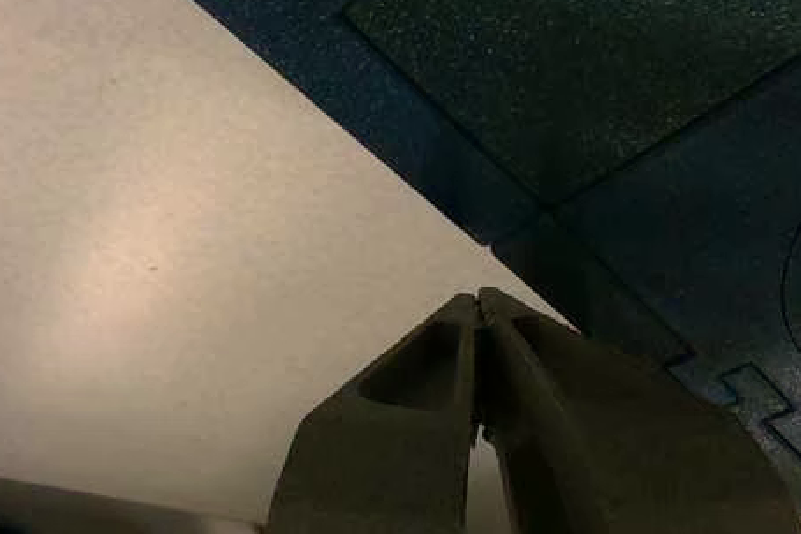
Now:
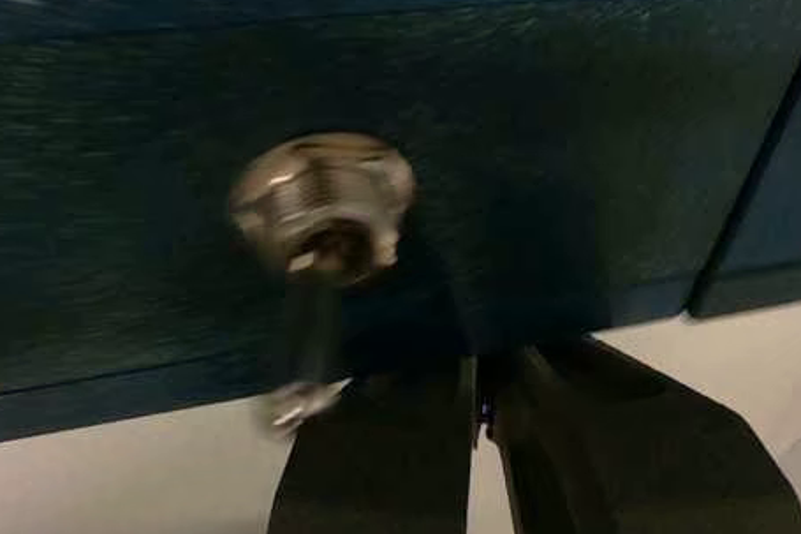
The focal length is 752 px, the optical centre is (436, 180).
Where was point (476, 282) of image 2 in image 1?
moved
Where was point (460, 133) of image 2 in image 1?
moved
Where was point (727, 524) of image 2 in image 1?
on the gripper
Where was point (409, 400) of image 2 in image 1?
on the gripper
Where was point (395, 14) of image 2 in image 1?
moved
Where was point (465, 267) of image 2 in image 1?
moved
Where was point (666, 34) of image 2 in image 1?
moved
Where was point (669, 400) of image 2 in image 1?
on the gripper
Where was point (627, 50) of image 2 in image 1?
moved
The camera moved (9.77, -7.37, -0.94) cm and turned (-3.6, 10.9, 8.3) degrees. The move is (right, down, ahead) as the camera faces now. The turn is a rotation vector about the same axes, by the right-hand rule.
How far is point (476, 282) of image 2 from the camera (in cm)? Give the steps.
In image 1: it moved, so can't triangulate
Depth by eye ≈ 8.9 cm
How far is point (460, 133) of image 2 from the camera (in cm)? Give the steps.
In image 1: it moved, so can't triangulate
Depth by eye ≈ 7.4 cm
